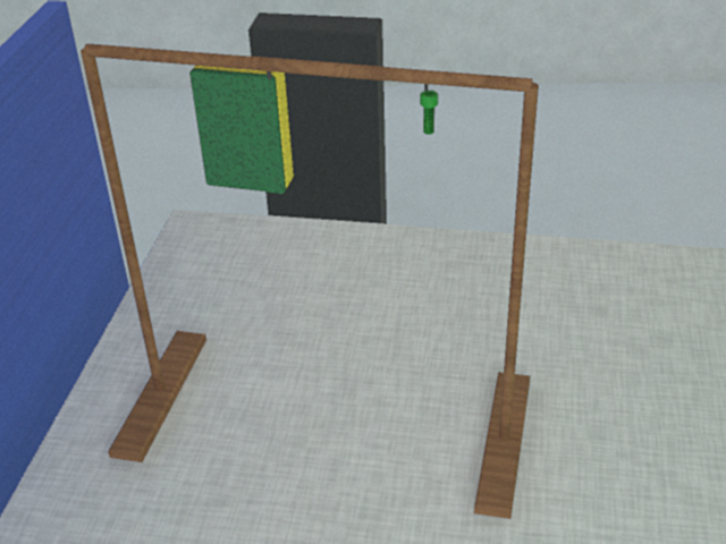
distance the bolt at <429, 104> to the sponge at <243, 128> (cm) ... 14
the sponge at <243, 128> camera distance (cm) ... 73
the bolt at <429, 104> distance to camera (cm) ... 67
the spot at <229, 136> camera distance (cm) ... 74
